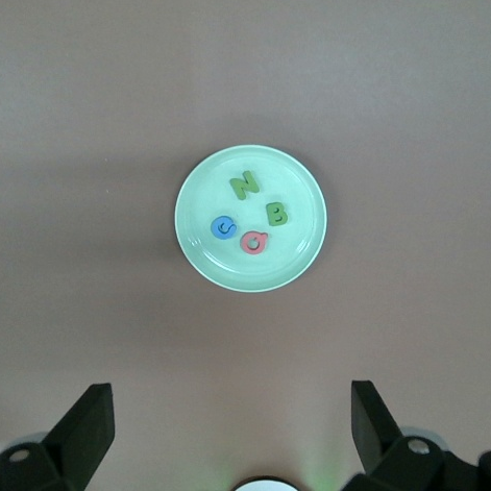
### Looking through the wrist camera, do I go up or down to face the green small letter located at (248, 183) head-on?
up

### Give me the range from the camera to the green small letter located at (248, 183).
0.532 m

